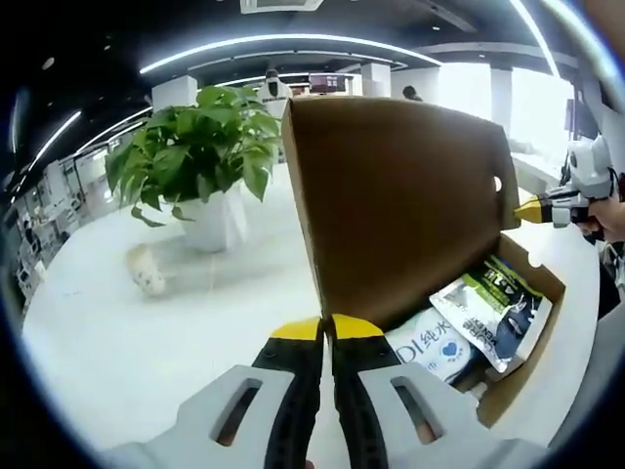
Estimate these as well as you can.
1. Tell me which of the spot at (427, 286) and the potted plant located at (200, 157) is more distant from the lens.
the potted plant located at (200, 157)
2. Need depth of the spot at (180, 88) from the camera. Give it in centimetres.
324.0 centimetres
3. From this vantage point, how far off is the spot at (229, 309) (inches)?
10.5 inches
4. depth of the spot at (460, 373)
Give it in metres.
0.114 metres
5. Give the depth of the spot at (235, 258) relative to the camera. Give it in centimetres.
36.5 centimetres
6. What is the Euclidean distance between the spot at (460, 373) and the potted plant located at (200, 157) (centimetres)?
41.1 centimetres
